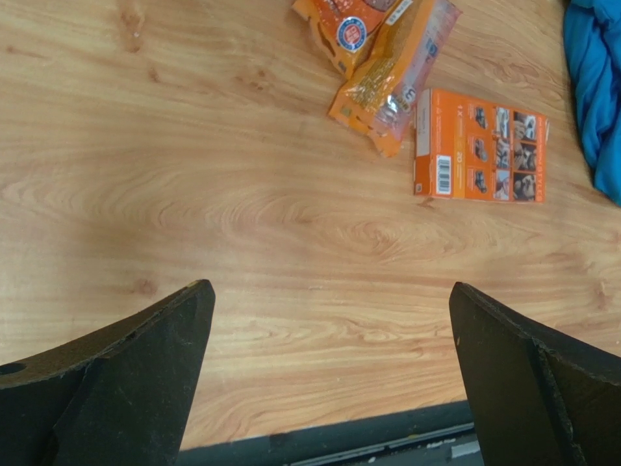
The forward distance from the fingertips along the gripper's axis to the orange Gillette box at (482, 138) is 26.1 cm.
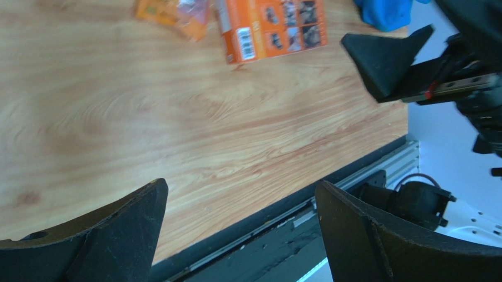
The forward distance from the fingertips along the gripper's axis to the orange Gillette box at (270, 28) is 25.6 cm.
